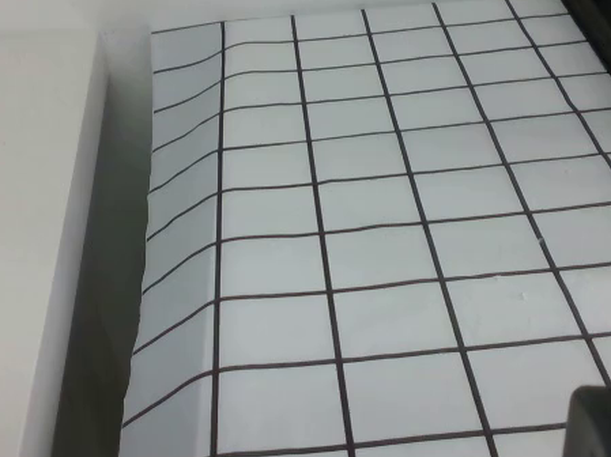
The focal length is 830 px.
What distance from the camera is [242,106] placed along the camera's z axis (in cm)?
40.2

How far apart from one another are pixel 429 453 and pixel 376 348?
43 millimetres

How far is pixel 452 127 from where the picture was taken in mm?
380

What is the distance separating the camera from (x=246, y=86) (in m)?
0.417

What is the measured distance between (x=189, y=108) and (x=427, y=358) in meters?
0.196

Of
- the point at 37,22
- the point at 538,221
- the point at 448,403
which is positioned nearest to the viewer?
the point at 448,403

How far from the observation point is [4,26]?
18.22 inches

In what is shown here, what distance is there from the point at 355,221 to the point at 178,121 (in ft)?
0.388

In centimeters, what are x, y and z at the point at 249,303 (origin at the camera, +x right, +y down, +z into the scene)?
(-2.0, 2.7, 29.5)

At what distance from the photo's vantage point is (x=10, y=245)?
1.068 ft

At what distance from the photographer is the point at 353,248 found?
316 millimetres

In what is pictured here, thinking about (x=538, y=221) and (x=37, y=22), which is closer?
(x=538, y=221)

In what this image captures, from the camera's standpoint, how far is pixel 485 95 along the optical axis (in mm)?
402

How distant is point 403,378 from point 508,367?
3.5 cm

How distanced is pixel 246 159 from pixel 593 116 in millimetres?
162

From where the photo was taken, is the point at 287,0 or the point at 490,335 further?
the point at 287,0

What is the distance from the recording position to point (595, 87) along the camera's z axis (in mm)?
404

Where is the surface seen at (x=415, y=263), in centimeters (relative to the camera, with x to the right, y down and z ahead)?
(4.1, 1.3, 30.8)

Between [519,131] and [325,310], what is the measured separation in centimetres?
14.4

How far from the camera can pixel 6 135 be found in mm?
390

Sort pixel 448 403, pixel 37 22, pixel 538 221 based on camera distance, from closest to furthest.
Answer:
1. pixel 448 403
2. pixel 538 221
3. pixel 37 22

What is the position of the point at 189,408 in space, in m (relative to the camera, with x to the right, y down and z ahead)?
(-0.036, 0.057, 0.261)

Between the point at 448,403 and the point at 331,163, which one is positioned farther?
the point at 331,163
